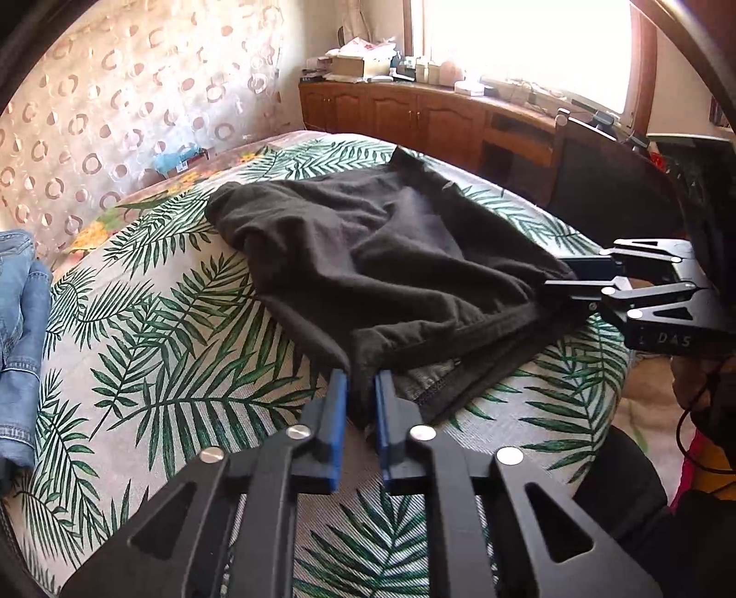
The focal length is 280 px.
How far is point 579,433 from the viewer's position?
104mm

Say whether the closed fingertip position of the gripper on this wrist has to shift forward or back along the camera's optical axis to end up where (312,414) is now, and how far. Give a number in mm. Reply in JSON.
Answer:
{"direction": "back", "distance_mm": 45}

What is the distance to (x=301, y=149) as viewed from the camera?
33.3 centimetres

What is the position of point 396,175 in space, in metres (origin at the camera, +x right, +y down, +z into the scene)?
(0.033, -0.126, 0.243)

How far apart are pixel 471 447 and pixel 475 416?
0.01 meters

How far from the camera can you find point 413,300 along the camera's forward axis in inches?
5.42

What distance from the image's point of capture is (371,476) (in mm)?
103

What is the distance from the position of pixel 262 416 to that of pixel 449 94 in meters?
1.34

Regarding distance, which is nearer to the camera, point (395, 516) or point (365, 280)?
point (395, 516)

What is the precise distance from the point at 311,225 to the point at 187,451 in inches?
5.43

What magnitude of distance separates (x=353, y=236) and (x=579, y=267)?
155mm

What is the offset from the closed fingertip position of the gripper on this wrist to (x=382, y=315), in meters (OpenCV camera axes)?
(0.010, -0.033, 0.008)

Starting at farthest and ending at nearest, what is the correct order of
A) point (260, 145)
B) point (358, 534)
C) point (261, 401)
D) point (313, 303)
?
point (260, 145) → point (313, 303) → point (261, 401) → point (358, 534)

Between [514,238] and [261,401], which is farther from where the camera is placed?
[514,238]

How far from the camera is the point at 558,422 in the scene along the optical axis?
11.0 cm

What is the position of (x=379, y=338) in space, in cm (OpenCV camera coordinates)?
(0.8, 1.2, 12.6)

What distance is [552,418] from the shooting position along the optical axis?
0.11 meters

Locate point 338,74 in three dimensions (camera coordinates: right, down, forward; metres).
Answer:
(-0.138, -1.397, 1.252)

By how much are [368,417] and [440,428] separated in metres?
0.03

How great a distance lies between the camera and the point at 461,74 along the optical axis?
98.2 centimetres

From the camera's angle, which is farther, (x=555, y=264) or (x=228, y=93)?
(x=228, y=93)

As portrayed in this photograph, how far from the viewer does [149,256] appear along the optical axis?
0.21 meters

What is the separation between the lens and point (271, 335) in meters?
0.15

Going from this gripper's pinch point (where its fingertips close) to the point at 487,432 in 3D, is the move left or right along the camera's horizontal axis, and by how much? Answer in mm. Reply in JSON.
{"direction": "right", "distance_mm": 57}

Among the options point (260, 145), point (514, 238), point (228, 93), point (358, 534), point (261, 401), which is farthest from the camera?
point (228, 93)

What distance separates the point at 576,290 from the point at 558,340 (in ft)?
0.10

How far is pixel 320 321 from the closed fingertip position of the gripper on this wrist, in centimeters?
3.7
